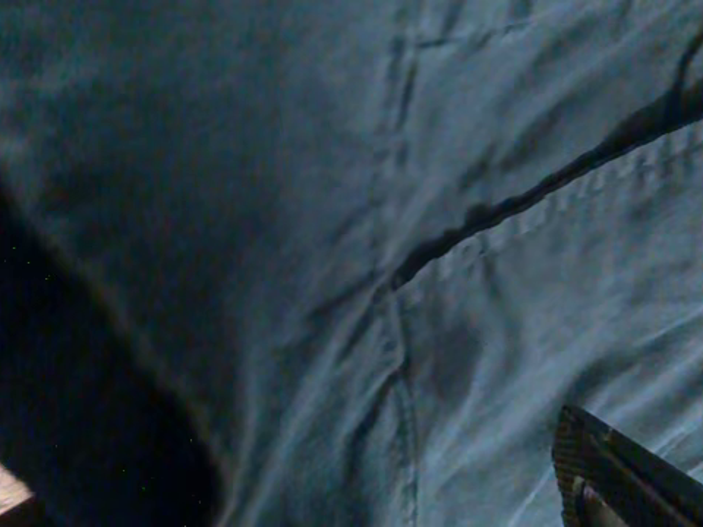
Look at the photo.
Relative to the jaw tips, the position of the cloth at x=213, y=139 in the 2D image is higher.
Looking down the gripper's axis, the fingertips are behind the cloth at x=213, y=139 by 0.6 inches.
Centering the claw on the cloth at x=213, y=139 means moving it 1.1 inches to the left and 2.2 inches up.
